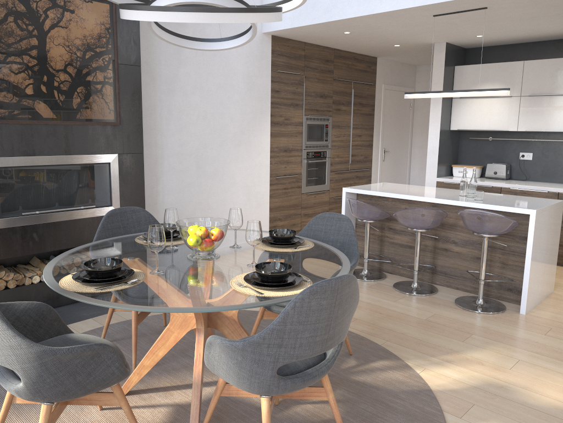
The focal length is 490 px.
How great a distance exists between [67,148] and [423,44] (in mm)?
4438

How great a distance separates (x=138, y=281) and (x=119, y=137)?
2.31 meters

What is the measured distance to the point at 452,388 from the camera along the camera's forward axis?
109 inches

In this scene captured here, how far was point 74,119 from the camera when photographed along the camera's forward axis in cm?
379

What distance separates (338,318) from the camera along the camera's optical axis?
189cm

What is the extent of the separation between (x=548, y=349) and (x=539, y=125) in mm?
3184

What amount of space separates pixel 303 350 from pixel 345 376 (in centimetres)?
115

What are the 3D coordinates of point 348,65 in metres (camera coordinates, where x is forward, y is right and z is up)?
(6.78, 0.94, 2.02)

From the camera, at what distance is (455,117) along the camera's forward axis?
20.4 feet

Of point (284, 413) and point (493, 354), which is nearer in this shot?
point (284, 413)

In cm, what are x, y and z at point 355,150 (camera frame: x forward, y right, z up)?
(715, 108, 90)

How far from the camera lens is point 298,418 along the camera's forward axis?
8.01 feet

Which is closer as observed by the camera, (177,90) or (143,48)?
(143,48)

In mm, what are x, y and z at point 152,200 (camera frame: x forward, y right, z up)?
(4768, -1266, 105)

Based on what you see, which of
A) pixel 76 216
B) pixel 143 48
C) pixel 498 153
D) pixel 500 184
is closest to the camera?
pixel 76 216

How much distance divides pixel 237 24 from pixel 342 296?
4.18 metres

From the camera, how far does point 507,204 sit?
4.02 meters

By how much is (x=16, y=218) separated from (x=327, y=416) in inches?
104

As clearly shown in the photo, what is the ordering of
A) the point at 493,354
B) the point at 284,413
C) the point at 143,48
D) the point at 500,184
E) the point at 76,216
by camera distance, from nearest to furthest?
1. the point at 284,413
2. the point at 493,354
3. the point at 76,216
4. the point at 143,48
5. the point at 500,184

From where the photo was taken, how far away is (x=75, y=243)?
3933 mm

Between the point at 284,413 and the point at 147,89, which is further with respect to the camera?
the point at 147,89

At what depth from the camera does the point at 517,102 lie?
5.70 meters

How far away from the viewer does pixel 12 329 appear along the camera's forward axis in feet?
5.52
